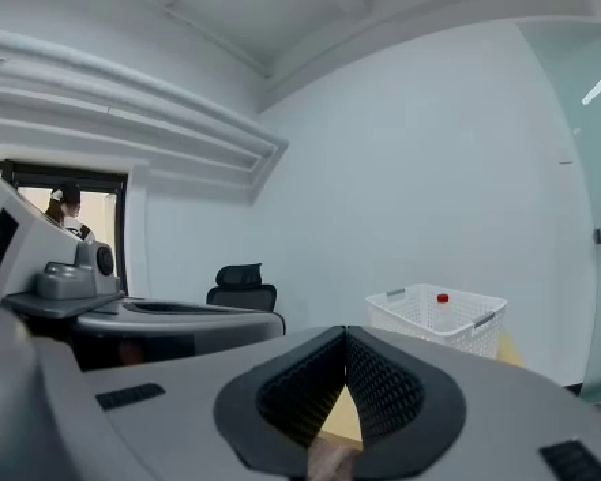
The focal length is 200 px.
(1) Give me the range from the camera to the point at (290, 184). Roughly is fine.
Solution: 1720 mm
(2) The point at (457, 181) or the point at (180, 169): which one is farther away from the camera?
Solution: the point at (180, 169)
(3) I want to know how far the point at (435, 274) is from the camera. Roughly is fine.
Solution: 1017 mm
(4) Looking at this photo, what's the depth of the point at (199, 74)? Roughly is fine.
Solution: 1556 mm
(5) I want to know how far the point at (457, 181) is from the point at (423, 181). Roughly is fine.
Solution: 200 mm
